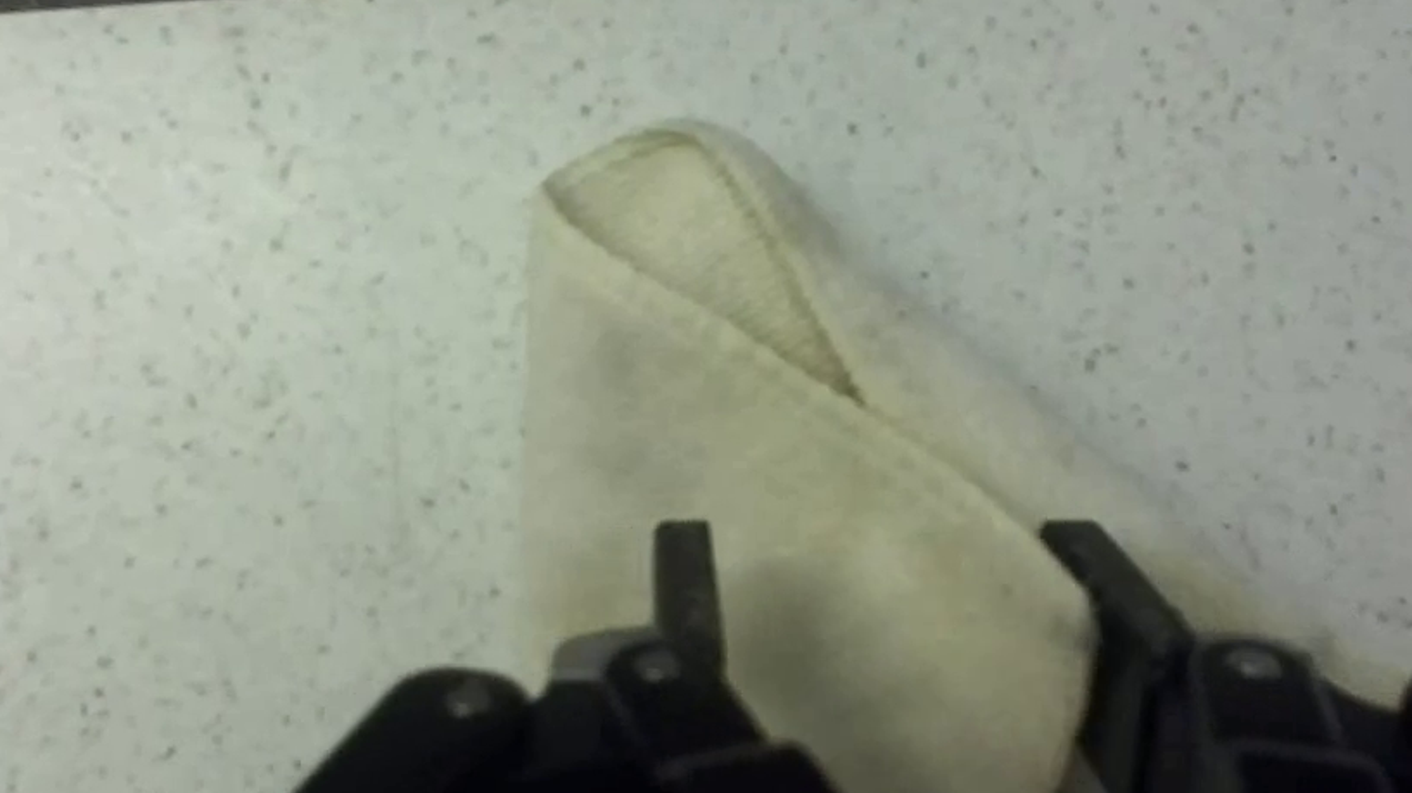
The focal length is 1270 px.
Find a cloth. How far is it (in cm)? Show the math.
Location: (759, 399)
Endpoints: (529, 307), (1090, 784)
Apparent span = √((1090 − 529)² + (784 − 307)²) = 736 px
Real span ≈ 10.2 cm
Depth = focal length × real span / apparent span = 1270 × 10.2 / 736 = 17.6 cm
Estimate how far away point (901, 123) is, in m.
0.21
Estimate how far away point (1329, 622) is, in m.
0.20
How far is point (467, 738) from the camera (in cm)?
11.2
